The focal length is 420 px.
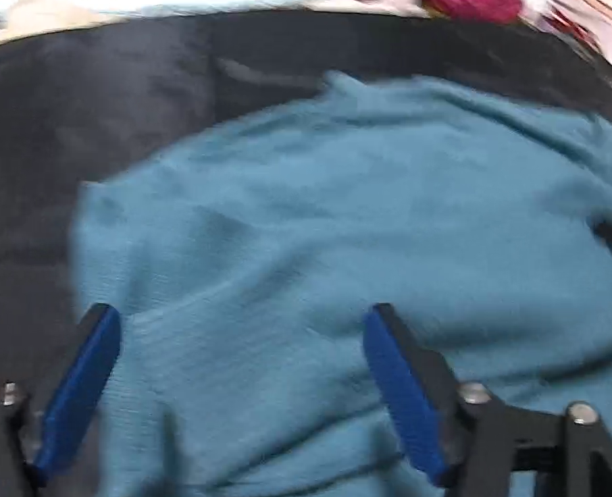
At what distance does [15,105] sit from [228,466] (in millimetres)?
352

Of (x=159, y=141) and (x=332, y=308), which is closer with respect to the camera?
(x=332, y=308)

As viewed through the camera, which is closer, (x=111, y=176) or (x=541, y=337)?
(x=541, y=337)

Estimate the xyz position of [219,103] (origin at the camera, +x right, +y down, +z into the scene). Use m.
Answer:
(-0.068, -0.116, 0.313)

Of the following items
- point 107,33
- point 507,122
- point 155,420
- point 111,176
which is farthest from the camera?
point 107,33

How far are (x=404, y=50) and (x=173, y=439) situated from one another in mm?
411

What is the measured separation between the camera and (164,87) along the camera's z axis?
1.057 ft

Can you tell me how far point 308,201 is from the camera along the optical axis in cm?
24.5

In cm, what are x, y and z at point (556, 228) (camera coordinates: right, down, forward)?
(17.8, -0.9, 25.5)

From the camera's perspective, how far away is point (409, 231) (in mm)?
242

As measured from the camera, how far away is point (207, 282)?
0.634 ft

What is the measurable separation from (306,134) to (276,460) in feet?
0.693

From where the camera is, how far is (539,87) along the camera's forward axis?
0.392 metres

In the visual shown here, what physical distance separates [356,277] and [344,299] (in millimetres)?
15

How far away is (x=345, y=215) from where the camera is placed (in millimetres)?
244

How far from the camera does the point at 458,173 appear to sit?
0.280 m

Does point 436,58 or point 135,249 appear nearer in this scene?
point 135,249

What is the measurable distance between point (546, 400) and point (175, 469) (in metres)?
0.182

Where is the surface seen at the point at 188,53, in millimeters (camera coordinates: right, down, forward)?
(-110, -188, 358)

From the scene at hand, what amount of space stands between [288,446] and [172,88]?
29.2 centimetres

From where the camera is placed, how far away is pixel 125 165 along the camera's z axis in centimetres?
26.5

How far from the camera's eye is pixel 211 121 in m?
0.300

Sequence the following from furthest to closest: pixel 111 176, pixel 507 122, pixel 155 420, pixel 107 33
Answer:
pixel 107 33, pixel 507 122, pixel 111 176, pixel 155 420
